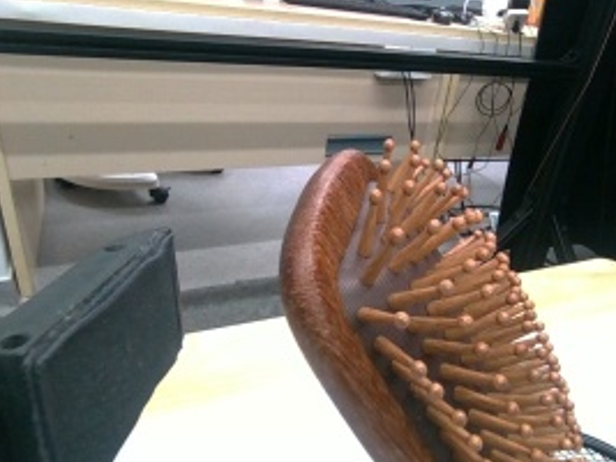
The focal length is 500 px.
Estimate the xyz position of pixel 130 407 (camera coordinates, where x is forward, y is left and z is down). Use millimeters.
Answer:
(80, 26, 27)

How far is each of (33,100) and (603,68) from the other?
1328 mm

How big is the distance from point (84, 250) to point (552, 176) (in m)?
1.359

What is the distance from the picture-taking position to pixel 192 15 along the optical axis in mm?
1127

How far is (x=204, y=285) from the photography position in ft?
4.809

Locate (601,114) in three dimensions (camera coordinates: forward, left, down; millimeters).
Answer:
(1228, -773, -307)

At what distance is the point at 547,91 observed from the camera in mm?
1240

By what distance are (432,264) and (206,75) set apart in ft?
4.034

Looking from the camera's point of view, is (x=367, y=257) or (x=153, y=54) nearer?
(x=367, y=257)

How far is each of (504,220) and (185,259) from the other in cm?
96.8

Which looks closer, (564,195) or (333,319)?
(333,319)

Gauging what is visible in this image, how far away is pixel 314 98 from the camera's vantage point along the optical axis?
1353 millimetres

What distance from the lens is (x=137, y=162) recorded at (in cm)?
130.8

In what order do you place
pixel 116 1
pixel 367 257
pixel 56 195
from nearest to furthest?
pixel 367 257 → pixel 116 1 → pixel 56 195

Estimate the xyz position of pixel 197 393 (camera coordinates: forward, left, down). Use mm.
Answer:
(345, 72, 107)

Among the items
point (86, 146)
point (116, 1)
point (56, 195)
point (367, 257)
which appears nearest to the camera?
point (367, 257)

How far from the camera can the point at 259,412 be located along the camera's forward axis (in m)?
0.319

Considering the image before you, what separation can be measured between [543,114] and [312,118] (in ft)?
2.060

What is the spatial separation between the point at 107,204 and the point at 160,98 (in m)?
0.709

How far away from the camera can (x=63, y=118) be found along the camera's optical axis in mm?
1194

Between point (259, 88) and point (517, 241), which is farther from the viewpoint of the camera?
point (517, 241)

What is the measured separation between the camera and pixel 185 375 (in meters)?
0.362

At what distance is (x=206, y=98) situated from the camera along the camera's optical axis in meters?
1.265
